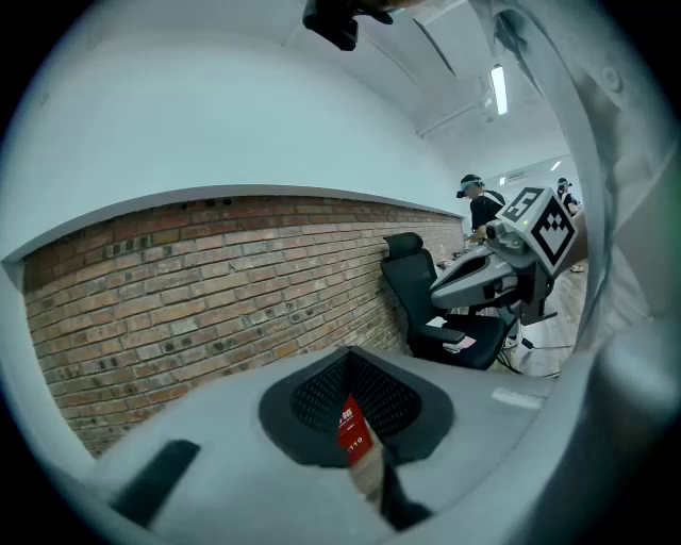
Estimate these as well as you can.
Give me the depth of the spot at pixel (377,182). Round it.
Roughly 101 cm from the viewpoint.
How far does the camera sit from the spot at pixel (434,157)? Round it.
Depth: 216 cm.
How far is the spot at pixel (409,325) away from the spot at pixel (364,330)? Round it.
I get 29 cm.
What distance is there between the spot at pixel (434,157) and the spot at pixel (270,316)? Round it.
Roughly 320 cm.
